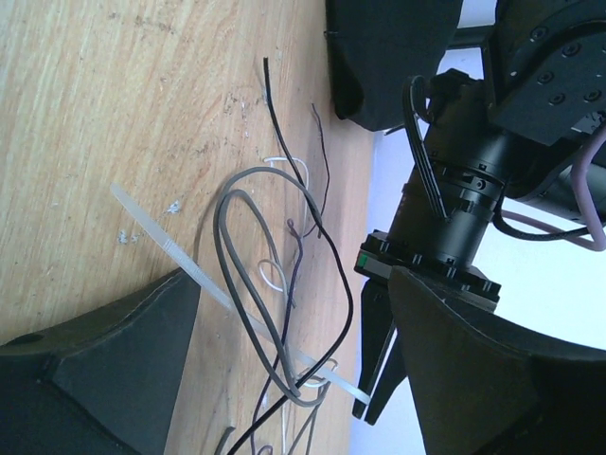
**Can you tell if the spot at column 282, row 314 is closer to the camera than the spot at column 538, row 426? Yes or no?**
no

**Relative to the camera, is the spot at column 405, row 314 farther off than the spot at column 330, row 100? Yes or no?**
no

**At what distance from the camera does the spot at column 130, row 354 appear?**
87 mm.

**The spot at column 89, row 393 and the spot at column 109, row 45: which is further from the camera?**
The spot at column 109, row 45, I'd say.

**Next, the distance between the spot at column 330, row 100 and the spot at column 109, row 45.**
approx 309 mm

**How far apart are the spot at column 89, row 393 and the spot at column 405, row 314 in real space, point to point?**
95 mm or so.

